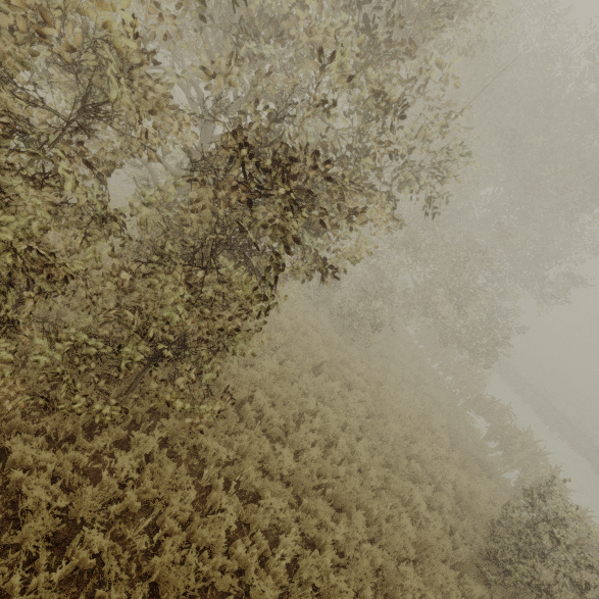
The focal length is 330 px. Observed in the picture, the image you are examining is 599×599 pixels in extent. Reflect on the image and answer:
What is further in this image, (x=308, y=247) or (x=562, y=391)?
(x=562, y=391)

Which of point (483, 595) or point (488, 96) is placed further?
point (488, 96)

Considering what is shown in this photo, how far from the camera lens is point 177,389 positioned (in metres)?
6.80

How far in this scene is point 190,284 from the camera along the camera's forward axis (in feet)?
12.5

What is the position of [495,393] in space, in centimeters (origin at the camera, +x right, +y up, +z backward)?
(1641, -790, -2730)

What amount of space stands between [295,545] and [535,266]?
65.3ft

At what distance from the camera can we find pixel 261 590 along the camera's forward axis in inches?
202

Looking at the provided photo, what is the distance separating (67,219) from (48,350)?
159cm

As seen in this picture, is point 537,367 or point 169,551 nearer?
point 169,551

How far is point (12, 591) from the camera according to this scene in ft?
11.7

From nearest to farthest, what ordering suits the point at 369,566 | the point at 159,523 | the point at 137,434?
the point at 159,523 → the point at 137,434 → the point at 369,566

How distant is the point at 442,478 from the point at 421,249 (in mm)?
9121

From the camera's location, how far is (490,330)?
16.0 m

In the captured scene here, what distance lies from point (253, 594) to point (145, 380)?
4.24 meters

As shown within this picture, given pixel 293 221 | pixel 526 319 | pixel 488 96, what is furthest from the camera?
pixel 526 319

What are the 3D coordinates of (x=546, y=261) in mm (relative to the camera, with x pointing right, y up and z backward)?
(13009, 1973, -17343)

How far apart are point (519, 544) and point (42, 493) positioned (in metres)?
10.1

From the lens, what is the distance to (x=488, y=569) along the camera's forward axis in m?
7.95

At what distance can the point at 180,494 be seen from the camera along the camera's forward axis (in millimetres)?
5272

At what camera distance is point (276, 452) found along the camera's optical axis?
696 centimetres

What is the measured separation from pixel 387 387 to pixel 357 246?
363 inches

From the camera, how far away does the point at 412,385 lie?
609 inches

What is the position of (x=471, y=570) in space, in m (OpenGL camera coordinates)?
(4.27, -6.74, -7.96)
